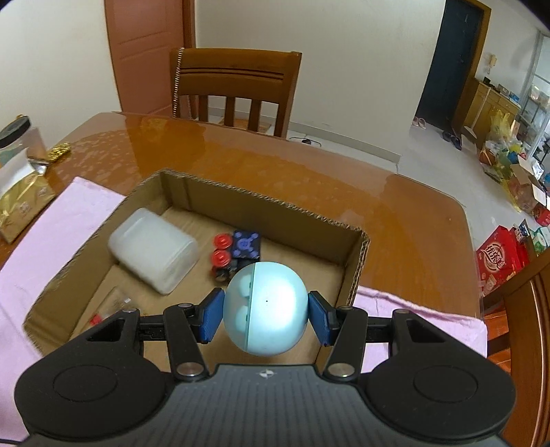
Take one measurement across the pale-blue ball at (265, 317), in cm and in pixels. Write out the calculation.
Actual size: about 5.1 cm
Edge pixels: (265, 261), (265, 356)
Apparent size = 356 - 261 = 95 px
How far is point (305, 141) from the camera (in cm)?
185.5
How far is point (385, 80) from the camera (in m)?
1.370
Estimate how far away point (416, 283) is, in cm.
28.2
